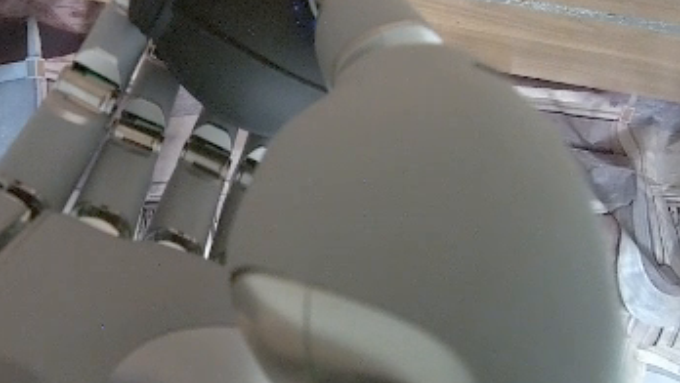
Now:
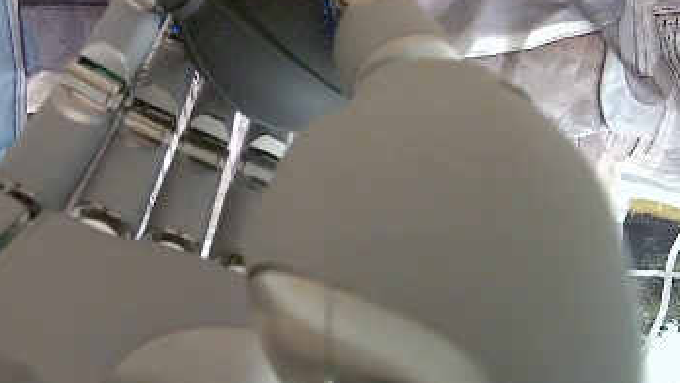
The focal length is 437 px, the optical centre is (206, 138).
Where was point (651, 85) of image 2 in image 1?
[670, 273]
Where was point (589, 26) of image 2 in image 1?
[601, 206]
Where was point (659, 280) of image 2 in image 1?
out of view
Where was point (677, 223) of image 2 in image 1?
out of view
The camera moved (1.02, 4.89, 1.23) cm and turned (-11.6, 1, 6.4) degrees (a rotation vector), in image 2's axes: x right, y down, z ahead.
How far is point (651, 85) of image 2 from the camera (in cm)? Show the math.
Match in image 1: (670, 273)
Lens distortion: small, but non-square pixels can throw off triangulation
Estimated depth ≈ 66.8 cm
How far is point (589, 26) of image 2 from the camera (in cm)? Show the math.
Match in image 1: (601, 206)
Lens distortion: small, but non-square pixels can throw off triangulation
Estimated depth ≈ 65.8 cm
